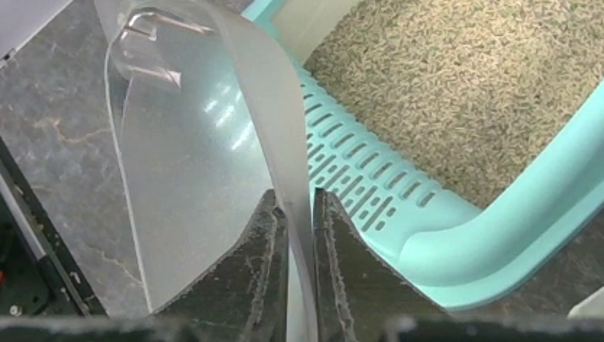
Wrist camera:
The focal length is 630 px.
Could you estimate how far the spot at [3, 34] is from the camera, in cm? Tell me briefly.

Somewhere near 85.9 cm.

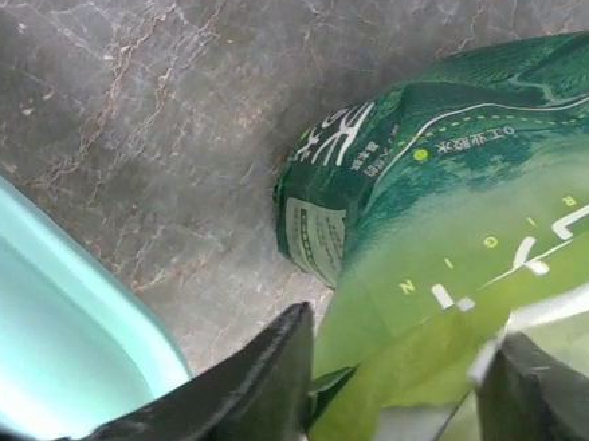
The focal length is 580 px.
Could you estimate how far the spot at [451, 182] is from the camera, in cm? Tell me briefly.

Somewhere near 15.7 cm.

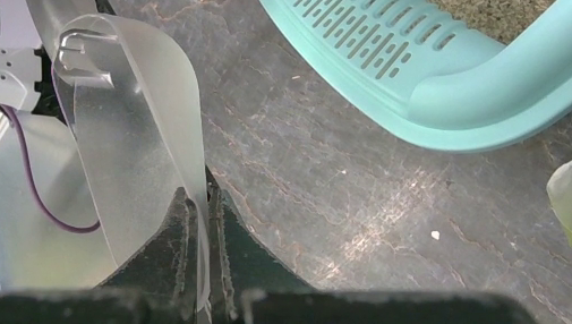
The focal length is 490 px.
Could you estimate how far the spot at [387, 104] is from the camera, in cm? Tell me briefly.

Somewhere near 34.6 cm.

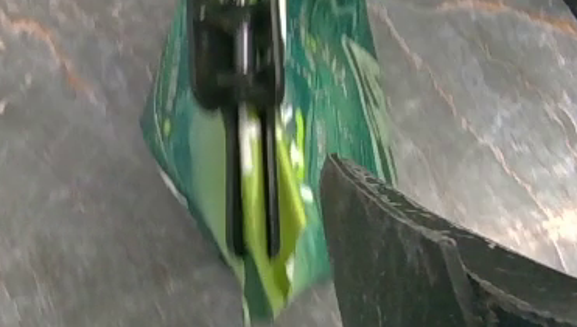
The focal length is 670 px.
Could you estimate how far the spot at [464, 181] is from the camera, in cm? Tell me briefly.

Somewhere near 35.8 cm.

